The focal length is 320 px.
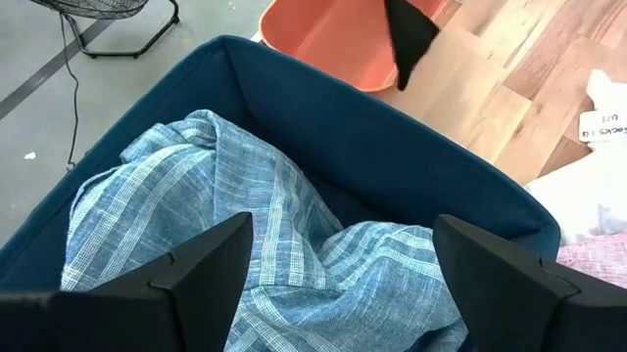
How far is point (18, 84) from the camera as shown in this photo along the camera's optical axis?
4.572 ft

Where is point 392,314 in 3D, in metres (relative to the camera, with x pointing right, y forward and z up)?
(0.042, 0.171, -0.074)

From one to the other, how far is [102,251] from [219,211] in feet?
0.23

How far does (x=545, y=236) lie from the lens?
0.19m

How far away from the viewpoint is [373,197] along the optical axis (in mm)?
303

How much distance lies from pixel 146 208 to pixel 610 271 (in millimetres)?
333

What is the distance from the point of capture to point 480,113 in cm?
35.9

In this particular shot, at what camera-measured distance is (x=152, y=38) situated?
4.706 feet

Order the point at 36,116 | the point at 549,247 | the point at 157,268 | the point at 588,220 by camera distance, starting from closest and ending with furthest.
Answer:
the point at 157,268 → the point at 549,247 → the point at 588,220 → the point at 36,116

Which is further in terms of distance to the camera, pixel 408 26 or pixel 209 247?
pixel 408 26

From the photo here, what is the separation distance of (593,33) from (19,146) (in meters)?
1.81

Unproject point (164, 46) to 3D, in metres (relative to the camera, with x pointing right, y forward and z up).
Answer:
(-0.688, 1.426, 0.600)

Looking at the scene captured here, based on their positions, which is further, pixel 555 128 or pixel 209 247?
pixel 555 128

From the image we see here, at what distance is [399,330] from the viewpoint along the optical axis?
0.566ft

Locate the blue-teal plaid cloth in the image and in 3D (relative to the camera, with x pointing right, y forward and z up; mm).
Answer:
(269, 231), at (-28, 192, -32)

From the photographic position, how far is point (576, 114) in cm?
35.4

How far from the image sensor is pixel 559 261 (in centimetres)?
25.1

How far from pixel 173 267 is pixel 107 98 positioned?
1.59m
